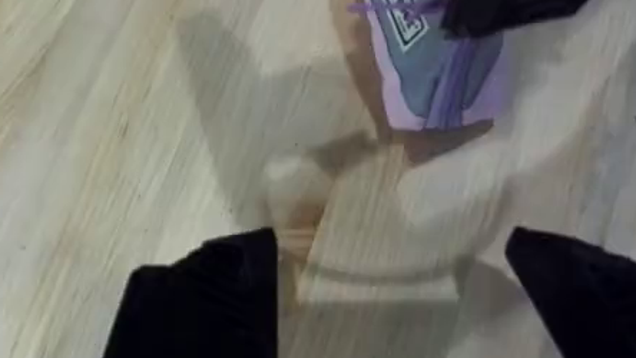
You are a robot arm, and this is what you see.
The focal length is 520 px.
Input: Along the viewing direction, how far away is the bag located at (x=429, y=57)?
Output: Around 28.7 cm.
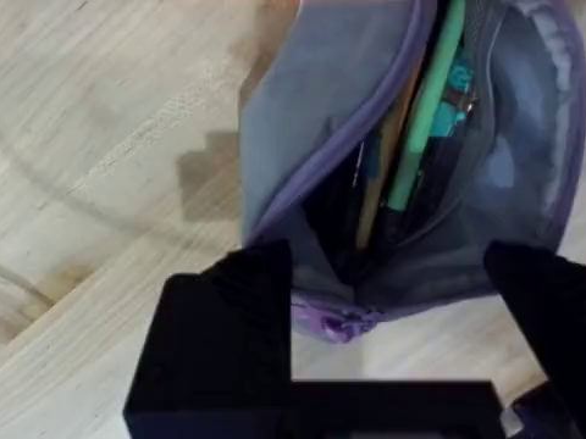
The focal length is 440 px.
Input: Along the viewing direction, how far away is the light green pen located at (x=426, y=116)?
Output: Around 21.7 cm.
